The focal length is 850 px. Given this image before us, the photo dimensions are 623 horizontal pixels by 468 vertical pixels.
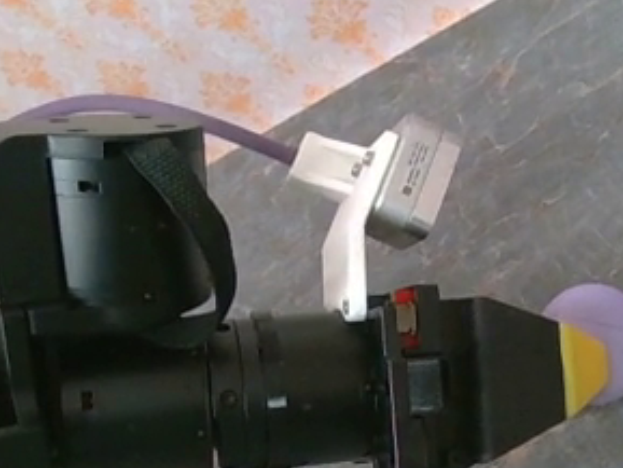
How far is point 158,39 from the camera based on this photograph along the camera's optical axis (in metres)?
0.745

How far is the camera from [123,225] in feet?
0.835

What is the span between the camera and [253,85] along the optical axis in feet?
2.494

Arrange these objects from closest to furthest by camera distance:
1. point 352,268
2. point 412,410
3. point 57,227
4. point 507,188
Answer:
1. point 57,227
2. point 412,410
3. point 352,268
4. point 507,188

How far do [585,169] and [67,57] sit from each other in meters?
0.516

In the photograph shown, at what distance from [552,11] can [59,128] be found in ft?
1.251

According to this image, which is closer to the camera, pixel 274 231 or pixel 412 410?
pixel 412 410

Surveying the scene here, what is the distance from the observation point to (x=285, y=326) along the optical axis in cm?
28.9

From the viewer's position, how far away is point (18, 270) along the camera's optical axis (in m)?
0.247

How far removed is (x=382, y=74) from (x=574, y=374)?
40.1 cm

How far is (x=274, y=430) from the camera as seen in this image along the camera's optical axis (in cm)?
27.4

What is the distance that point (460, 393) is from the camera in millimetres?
284

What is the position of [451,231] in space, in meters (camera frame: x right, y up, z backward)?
(0.082, 0.001, -0.491)

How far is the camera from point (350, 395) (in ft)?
0.915

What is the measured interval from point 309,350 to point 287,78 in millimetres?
491

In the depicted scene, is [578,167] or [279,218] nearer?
[578,167]

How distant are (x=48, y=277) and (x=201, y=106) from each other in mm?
563

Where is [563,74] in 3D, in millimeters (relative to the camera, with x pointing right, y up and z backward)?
(148, 93, -495)

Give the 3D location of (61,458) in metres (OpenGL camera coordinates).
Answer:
(-0.074, -0.067, -0.254)

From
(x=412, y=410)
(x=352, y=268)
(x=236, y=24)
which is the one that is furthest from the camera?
(x=236, y=24)

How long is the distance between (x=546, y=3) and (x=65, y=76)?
0.456 m

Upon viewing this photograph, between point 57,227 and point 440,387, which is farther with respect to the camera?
point 440,387

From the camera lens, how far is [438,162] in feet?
1.021
